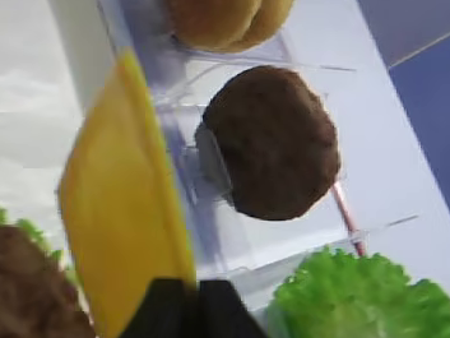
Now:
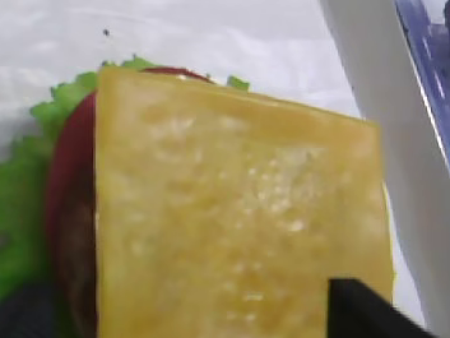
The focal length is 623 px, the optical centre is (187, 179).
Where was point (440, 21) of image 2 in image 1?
[192, 143]
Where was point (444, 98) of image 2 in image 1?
[196, 203]
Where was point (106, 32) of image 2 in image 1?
out of view
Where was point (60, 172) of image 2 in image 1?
out of view
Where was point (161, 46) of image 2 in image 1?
out of view
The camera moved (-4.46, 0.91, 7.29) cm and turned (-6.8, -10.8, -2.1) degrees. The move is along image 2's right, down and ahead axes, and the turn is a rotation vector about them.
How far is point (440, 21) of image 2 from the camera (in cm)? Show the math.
Match in image 1: (192, 143)
Lens distortion: small
Without the rotation = (192, 143) rotated by (6.8, 10.8, 2.1) degrees = (315, 69)
Parallax in x = 315 - 440 = -125 px
Pixels from centre = 315 - 187 = 128 px
Depth = (focal length * move right - pixels from centre * move ahead) / parallax = (623 * (-4.46) - 128 * 7.29) / (-125) = (-2778.58 - 933.12) / (-125) = -3711.7 / (-125) = 29.7 cm
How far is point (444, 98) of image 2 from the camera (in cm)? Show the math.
Match in image 1: (196, 203)
Lens distortion: small
Without the rotation = (196, 203) rotated by (6.8, 10.8, 2.1) degrees = (316, 131)
Parallax in x = 316 - 444 = -128 px
Pixels from centre = 316 - 187 = 129 px
Depth = (focal length * move right - pixels from centre * move ahead) / parallax = (623 * (-4.46) - 129 * 7.29) / (-128) = (-2778.58 - 940.41) / (-128) = -3718.99 / (-128) = 29.1 cm
